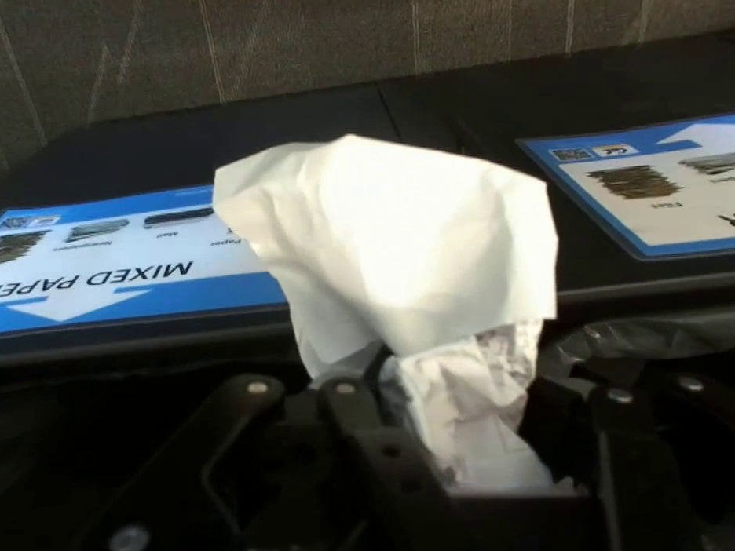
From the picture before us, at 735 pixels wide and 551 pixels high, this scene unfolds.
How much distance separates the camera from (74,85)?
87.4 centimetres

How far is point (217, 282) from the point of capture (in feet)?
1.159

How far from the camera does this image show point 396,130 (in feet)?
2.030

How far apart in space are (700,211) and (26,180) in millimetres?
623

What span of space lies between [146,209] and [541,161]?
0.331 m

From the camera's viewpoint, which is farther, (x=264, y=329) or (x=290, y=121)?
(x=290, y=121)

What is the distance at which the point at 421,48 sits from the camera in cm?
89.3

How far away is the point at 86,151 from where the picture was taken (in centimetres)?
68.6

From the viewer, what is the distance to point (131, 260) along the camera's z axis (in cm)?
39.1

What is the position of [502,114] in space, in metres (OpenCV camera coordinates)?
(0.142, -0.171, 0.629)

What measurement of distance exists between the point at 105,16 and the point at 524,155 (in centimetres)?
68.2

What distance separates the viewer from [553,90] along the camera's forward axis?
0.697 metres

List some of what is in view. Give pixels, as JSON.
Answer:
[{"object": "held paper", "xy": [391, 238]}]

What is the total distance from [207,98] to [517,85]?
1.538 feet

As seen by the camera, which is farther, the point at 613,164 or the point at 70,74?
the point at 70,74

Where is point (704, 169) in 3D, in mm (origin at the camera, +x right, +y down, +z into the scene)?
(242, -77, 441)

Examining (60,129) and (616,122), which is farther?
(60,129)

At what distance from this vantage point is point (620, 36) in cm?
90.6
